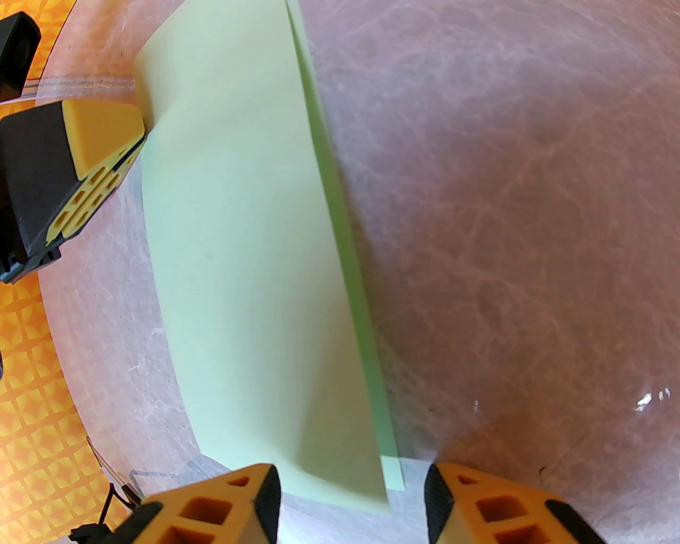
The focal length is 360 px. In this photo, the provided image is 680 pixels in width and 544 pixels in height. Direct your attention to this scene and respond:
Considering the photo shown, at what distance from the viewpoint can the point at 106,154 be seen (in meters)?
0.099

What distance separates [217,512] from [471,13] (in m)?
0.130

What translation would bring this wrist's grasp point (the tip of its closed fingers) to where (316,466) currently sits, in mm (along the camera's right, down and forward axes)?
(-13, 12, 24)

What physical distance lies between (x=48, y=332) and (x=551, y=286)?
0.694m

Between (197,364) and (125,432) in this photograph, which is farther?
(125,432)

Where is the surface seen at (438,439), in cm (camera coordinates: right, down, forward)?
(2.4, 3.8, 8.5)

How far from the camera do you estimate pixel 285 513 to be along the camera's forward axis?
136mm

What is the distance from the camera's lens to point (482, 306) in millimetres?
72

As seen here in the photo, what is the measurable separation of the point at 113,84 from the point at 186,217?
0.113 m

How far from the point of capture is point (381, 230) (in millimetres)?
81

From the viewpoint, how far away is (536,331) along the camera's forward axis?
67mm

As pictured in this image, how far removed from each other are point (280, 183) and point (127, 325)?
15.1 cm

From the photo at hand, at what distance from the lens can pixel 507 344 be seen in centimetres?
7.1

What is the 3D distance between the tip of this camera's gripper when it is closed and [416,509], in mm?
28

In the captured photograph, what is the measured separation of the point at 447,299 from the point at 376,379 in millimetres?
29

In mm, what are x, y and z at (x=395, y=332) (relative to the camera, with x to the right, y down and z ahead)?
(12, 9, 86)

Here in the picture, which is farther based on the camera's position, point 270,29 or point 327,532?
point 327,532

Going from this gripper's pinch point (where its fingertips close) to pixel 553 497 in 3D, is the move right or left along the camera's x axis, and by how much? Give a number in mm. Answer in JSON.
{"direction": "right", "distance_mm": 48}

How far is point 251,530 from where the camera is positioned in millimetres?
60

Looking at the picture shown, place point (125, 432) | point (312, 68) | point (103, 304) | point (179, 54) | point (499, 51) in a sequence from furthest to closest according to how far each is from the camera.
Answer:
point (125, 432) > point (103, 304) > point (179, 54) > point (312, 68) > point (499, 51)

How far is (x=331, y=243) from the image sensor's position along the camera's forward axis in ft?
0.289

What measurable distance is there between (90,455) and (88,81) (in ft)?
2.210

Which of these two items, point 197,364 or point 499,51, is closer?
point 499,51

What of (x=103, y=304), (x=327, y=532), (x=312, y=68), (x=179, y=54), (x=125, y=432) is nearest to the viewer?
(x=312, y=68)

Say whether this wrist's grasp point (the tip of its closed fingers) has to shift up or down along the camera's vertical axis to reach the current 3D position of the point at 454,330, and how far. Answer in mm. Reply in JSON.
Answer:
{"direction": "up", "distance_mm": 41}

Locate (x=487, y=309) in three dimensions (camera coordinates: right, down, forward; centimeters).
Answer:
(3.0, 0.3, 7.2)

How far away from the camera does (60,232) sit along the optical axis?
114 millimetres
